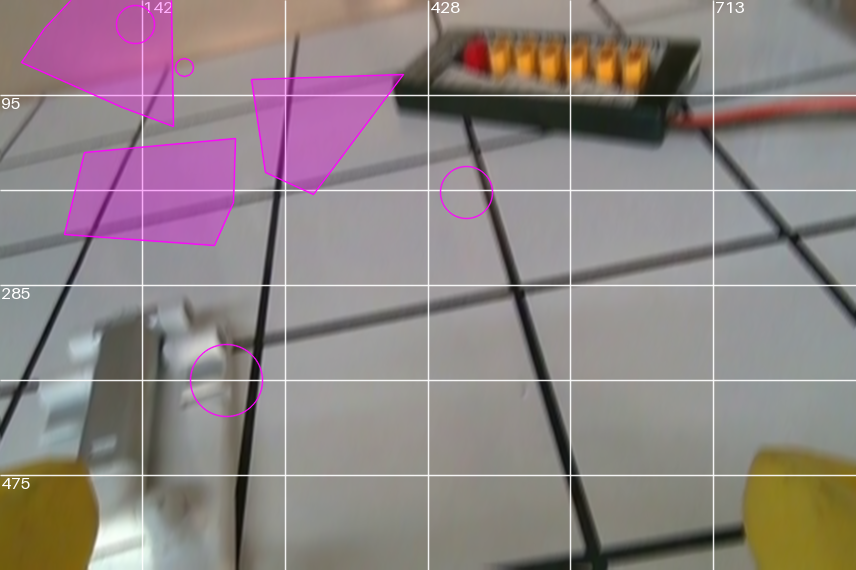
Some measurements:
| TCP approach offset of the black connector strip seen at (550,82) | 26.3 cm. |
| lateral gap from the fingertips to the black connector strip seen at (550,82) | Right: 7.3 cm. |
